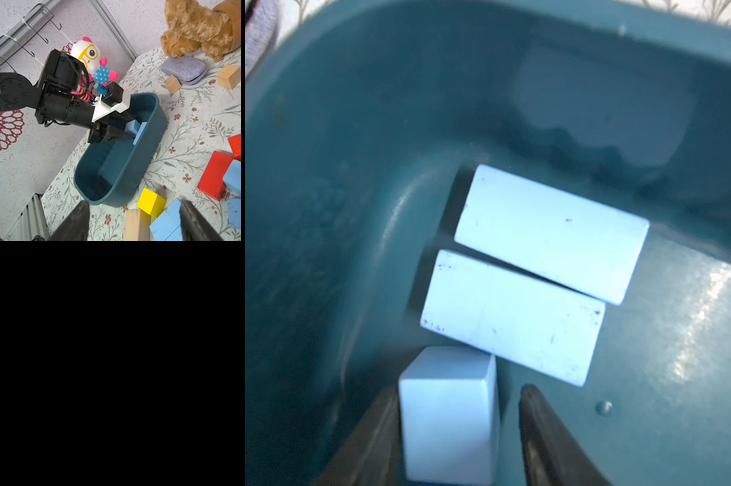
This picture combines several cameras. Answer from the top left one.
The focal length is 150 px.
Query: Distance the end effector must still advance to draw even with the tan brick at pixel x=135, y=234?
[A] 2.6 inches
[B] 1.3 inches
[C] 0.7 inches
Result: [A] 2.6 inches
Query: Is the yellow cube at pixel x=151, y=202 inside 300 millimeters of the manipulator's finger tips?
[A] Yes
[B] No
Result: [A] Yes
